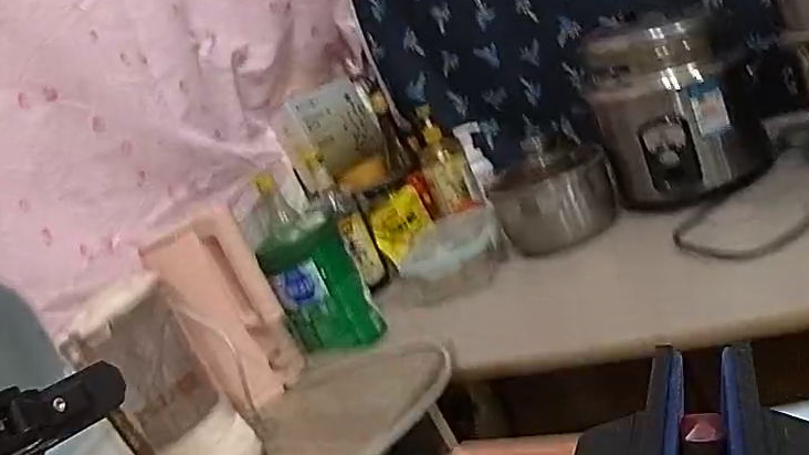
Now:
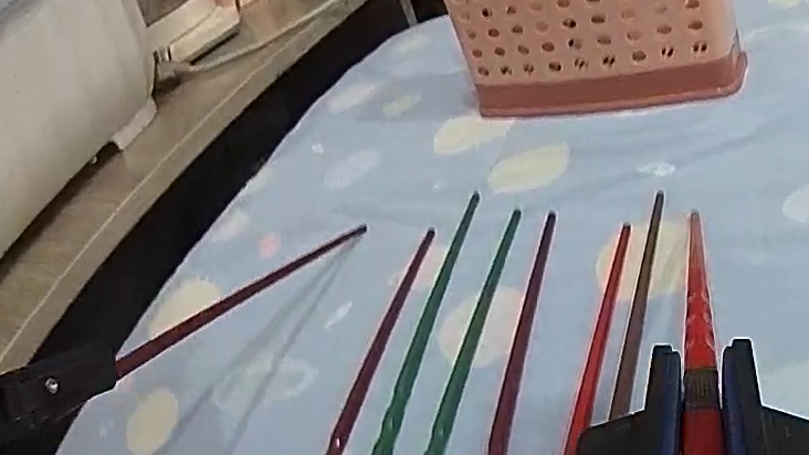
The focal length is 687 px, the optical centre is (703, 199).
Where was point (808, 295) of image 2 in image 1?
out of view
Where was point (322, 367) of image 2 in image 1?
out of view
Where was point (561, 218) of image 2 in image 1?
out of view
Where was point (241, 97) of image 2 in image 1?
out of view
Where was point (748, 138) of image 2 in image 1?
out of view
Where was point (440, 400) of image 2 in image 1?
out of view
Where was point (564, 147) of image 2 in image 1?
out of view
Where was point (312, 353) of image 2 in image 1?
out of view
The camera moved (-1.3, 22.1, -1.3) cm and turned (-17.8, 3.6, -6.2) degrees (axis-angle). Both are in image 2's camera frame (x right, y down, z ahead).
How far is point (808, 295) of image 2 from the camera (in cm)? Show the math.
In image 1: out of view, so can't triangulate
Depth by eye ≈ 28.2 cm
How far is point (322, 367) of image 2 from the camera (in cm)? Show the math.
In image 1: out of view, so can't triangulate
Depth by eye ≈ 29.5 cm
